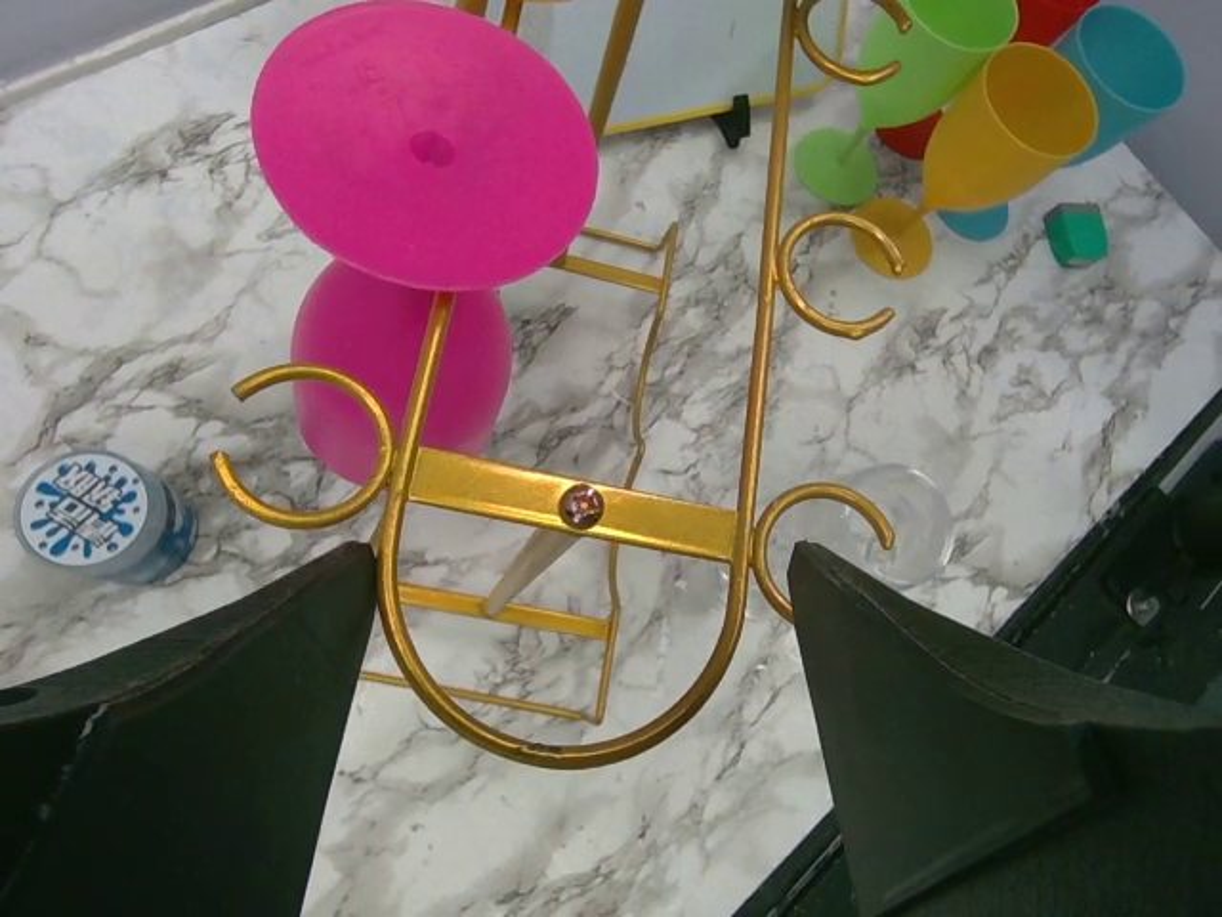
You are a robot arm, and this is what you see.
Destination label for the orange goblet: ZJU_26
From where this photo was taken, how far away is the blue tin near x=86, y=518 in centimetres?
Around 37.9cm.
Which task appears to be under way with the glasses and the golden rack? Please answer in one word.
Hanging
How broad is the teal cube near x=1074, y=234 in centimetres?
Around 4.8cm.
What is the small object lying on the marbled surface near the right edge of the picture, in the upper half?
A small green block
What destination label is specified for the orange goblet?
The destination label for the orange goblet is ZJU_26.
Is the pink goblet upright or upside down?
The pink goblet is upside down.
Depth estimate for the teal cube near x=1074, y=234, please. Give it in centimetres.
Around 64.3cm.
